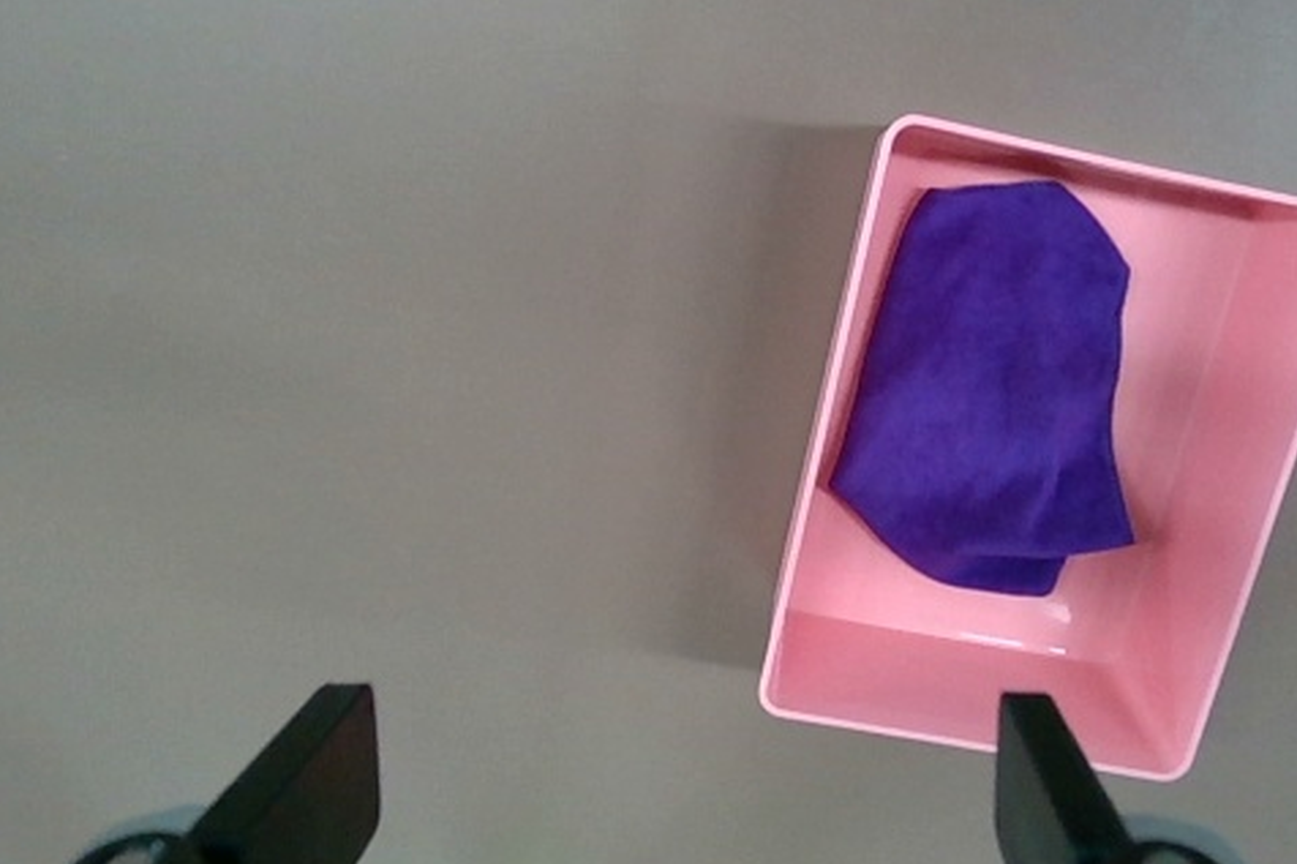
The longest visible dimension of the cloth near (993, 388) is 240mm.
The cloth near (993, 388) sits 603mm from the camera.
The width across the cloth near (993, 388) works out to 149mm.
